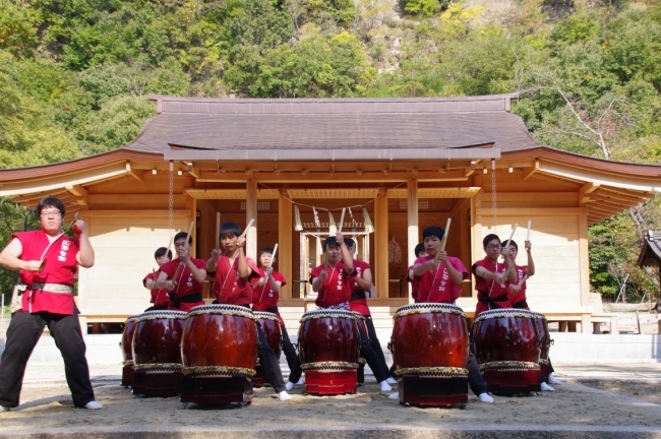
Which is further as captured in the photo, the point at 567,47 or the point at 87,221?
the point at 567,47

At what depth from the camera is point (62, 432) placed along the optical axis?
3770 millimetres

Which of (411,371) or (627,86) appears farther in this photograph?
(627,86)

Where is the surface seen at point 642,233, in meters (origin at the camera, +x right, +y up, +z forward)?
(9.72, -0.43, 22.59)

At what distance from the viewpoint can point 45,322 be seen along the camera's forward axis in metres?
5.40

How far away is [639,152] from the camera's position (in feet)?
85.1

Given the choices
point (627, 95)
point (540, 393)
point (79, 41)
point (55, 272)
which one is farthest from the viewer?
point (79, 41)

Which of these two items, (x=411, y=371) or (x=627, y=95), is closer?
(x=411, y=371)

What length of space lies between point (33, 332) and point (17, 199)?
894cm

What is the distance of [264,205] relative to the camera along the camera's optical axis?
17.9 metres

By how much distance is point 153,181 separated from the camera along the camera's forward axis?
45.8 feet

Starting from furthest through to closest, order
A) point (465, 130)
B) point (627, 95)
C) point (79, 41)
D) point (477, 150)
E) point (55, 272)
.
point (79, 41), point (627, 95), point (465, 130), point (477, 150), point (55, 272)

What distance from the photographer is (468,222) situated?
16.7m

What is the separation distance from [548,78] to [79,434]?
36116 mm

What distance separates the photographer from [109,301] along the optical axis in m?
13.7

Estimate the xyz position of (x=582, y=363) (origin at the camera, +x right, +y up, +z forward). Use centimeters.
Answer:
(396, -226, 1136)

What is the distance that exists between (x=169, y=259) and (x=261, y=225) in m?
10.9

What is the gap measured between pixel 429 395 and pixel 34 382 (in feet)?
15.2

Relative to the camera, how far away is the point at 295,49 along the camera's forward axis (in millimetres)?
48819

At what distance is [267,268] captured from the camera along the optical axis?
21.7 ft

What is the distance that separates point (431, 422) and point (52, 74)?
47.1m

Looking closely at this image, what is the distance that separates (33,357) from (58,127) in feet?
98.5

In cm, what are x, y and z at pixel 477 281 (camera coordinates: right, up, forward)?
(135, -58, 667)
